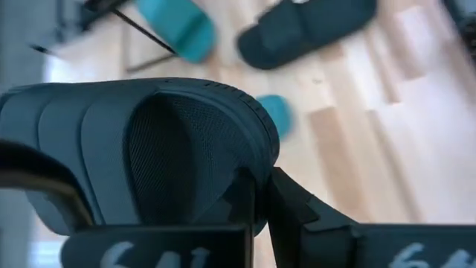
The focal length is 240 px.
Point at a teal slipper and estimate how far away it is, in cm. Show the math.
Location: (273, 103)
Opposite edges: (268, 95), (289, 131)
Size in pixels = √((289 - 268)² + (131 - 95)²) = 42 px
True size ≈ 7.2 cm
Depth = focal length · true size / size in pixels = 240 · 7.2 / 42 = 41.1 cm
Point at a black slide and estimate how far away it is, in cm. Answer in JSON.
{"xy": [298, 27], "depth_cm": 39.1}
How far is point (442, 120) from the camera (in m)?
0.336
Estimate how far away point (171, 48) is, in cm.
54.6
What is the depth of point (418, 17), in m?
0.368
